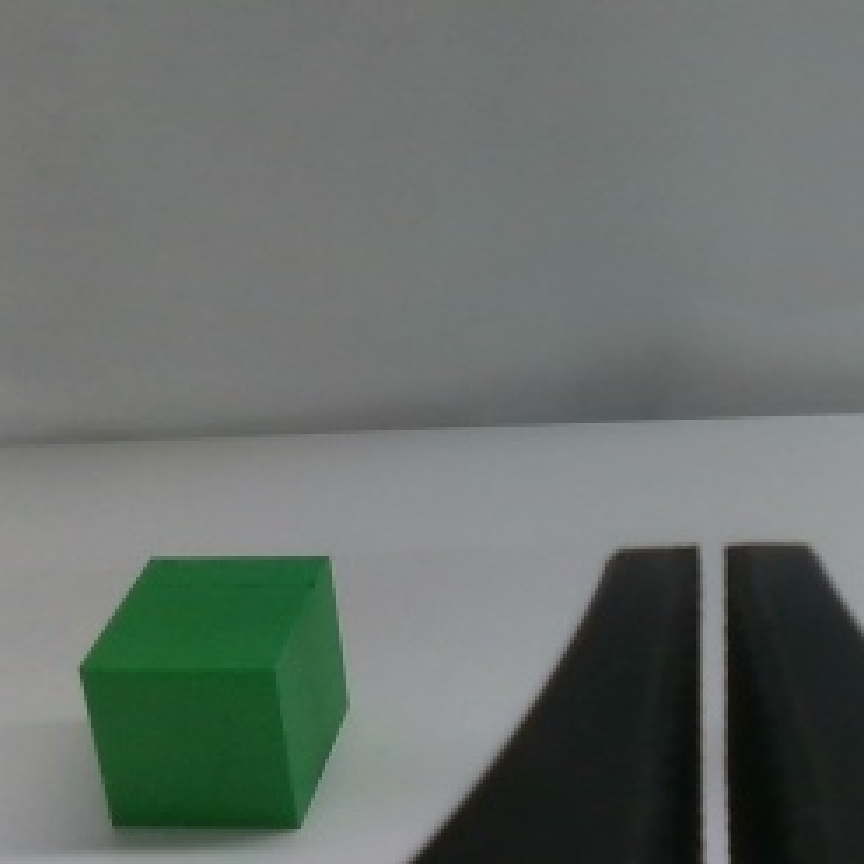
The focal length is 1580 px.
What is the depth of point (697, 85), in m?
0.58
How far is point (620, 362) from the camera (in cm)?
61.9
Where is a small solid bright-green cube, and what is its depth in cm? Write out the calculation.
Pixel: (218, 659)
Edge pixels: (85, 692), (344, 692)
Apparent span = 344 - 85 = 259 px
Real span ≈ 6.9 cm
Depth = focal length * real span / apparent span = 1580 * 6.9 / 259 = 42.1 cm
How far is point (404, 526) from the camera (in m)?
0.54
